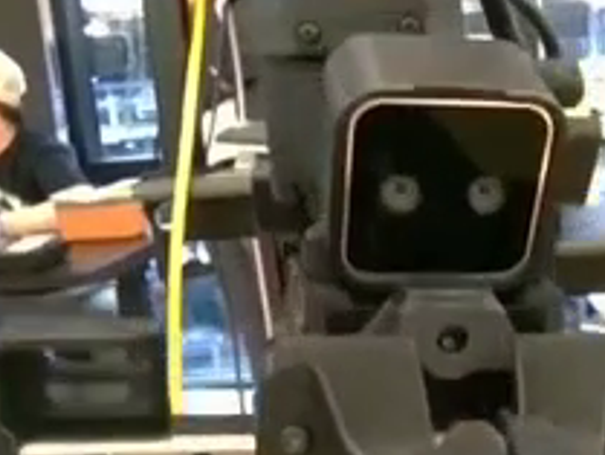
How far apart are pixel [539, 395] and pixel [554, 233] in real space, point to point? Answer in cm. 4.6 cm
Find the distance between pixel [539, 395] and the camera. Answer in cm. 18.1 cm
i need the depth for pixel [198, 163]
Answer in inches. 38.1 in
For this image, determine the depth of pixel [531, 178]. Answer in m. 0.203 m
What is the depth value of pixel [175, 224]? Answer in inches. 35.2 in
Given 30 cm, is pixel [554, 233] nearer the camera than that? yes
